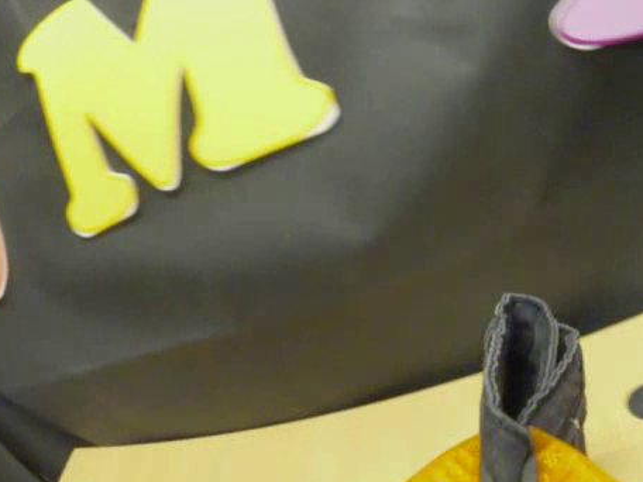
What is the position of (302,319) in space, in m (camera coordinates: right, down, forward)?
(-0.024, 0.096, 0.492)

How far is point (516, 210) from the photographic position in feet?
1.362

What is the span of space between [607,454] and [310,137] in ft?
1.421

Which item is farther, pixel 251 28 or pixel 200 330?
pixel 200 330

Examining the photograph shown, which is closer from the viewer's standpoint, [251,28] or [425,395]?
[251,28]

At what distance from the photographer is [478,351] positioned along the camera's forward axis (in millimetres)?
503

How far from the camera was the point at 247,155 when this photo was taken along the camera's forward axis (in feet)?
1.389

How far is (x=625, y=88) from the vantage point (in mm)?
345

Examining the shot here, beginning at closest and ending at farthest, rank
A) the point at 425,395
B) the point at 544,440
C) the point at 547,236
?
1. the point at 544,440
2. the point at 547,236
3. the point at 425,395

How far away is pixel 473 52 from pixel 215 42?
245mm

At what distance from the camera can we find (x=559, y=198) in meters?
0.405

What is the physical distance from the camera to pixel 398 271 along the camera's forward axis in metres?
0.453

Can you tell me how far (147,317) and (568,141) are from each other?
0.525 m

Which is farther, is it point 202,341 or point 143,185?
point 202,341

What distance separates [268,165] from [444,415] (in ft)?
1.177

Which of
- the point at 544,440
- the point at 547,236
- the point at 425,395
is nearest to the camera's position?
the point at 544,440

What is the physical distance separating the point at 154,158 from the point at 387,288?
0.291 metres

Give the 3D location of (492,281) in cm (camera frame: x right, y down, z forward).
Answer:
(18.3, 5.0, 45.5)

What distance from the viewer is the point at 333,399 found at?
556 millimetres

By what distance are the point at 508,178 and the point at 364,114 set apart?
15.5 cm

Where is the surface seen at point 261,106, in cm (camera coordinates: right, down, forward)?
(-6.4, -13.8, 40.4)

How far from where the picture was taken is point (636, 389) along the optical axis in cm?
35.3

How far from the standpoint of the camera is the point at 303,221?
439mm
